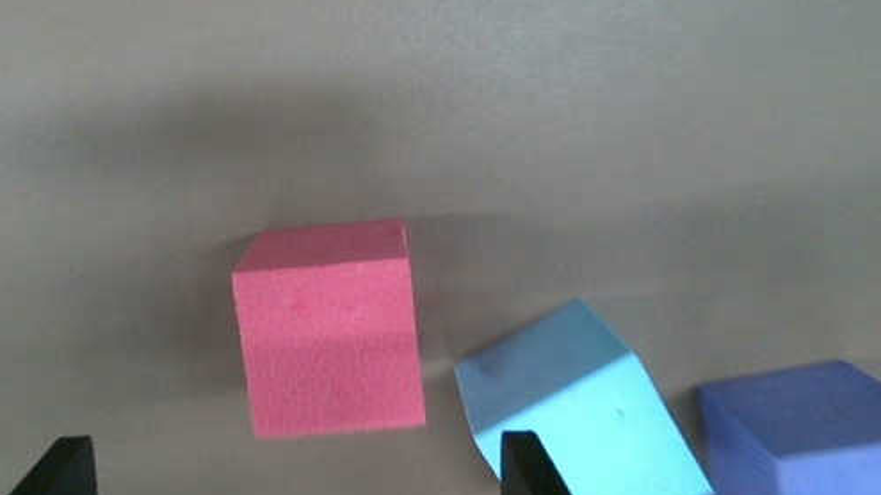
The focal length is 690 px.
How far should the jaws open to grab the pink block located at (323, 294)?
5.8 centimetres
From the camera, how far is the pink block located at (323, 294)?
22.7 centimetres
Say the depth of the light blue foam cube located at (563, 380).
23.6 centimetres
